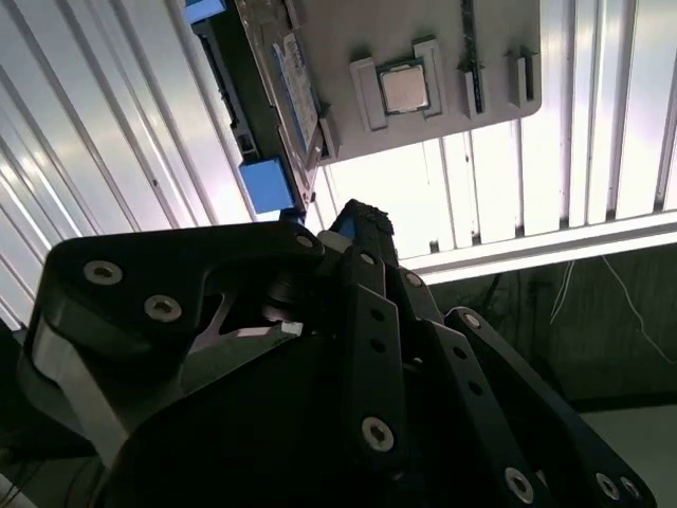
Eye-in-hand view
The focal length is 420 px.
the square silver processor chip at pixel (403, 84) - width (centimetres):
3.1
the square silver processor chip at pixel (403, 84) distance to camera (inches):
12.3
